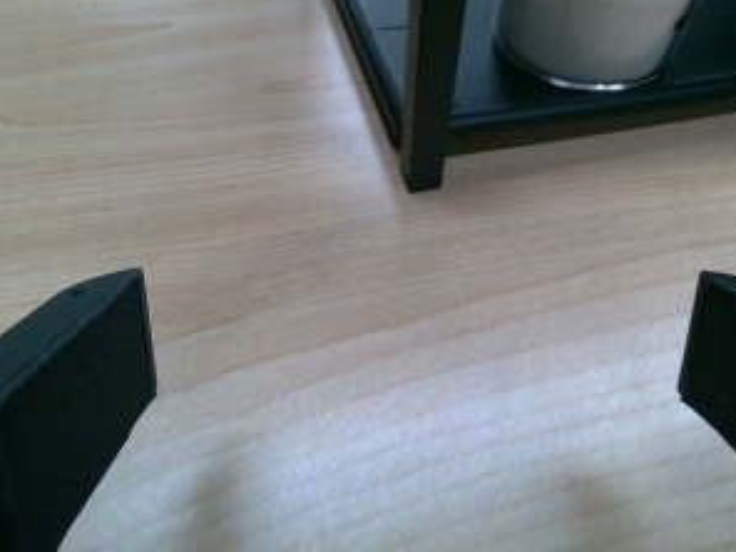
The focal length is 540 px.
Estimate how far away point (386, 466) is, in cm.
11.0
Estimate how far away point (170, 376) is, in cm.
12.3
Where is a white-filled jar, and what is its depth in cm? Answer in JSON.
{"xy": [590, 11], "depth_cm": 14.9}
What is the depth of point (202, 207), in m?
0.155
